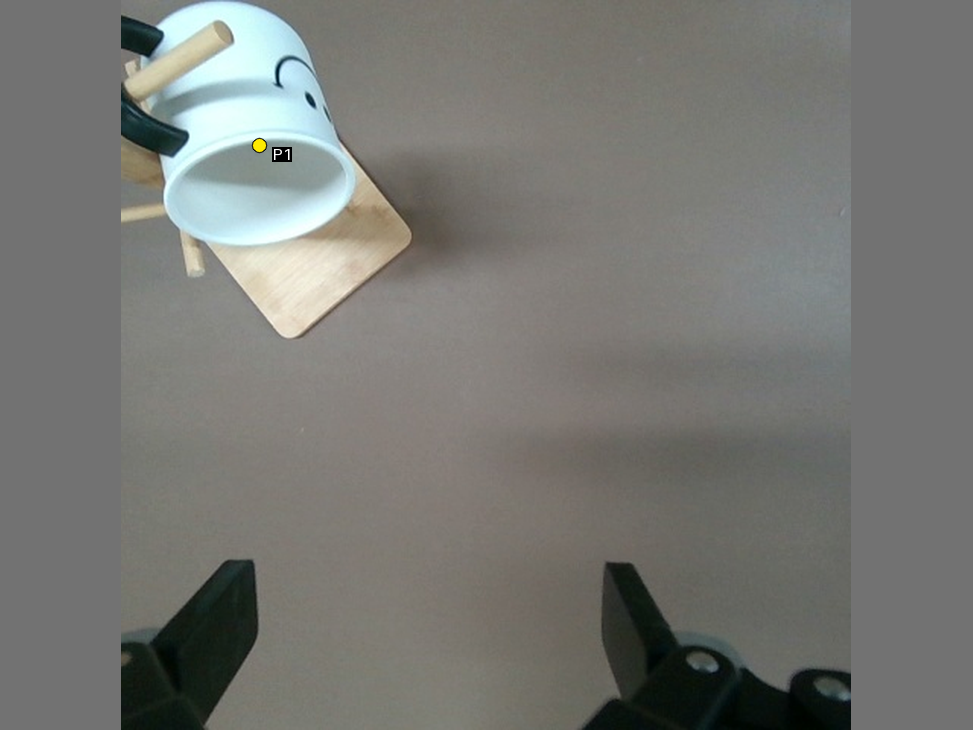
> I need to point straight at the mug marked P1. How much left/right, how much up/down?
For the TCP to aim directly at the mug marked P1, the required in-plane correction is 93 mm to the left and 163 mm up.
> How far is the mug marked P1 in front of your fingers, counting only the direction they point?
The forward offset of the mug marked P1 from the gripper's fingertips along the gripper's pointing direction is 141 mm.
